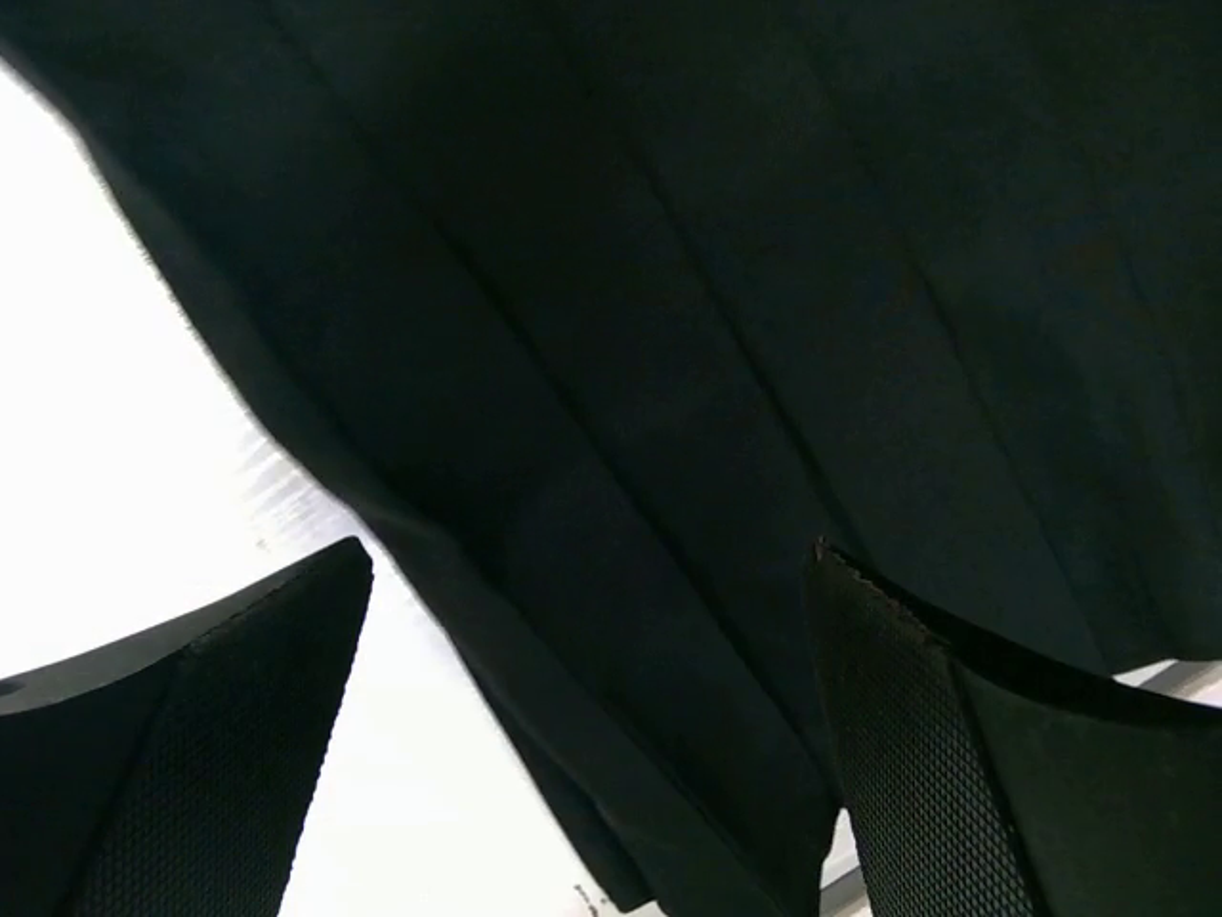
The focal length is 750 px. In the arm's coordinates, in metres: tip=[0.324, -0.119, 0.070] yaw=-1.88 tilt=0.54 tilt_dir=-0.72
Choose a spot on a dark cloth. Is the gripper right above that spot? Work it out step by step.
Dark cloth: at (631, 300)
Going straight down, the gripper lands at: (544, 457)
Offset right in the picture ≈ 0.023 m
Offset up in the picture ≈ 0.040 m
Picture right, in the arm's axes = (cos(yaw), sin(yaw)) = (cos(-1.88), sin(-1.88)) = (-0.304, -0.953)
Picture up, in the arm's axes = (-sin(yaw), cos(yaw)) = (0.953, -0.304)
Move = offset right × picture right + offset up × picture up = 0.023 × (-0.304, -0.953) + 0.040 × (0.953, -0.304) = (0.031, -0.034) m
New position = tip + move = (0.324, -0.119) + (0.031, -0.034) = (0.355, -0.153) m
Length of the move = √(0.031² + (-0.034)²) = 0.046 m
Lined up (within 0.02 m)? 0.046 ≥ 0.02, so no
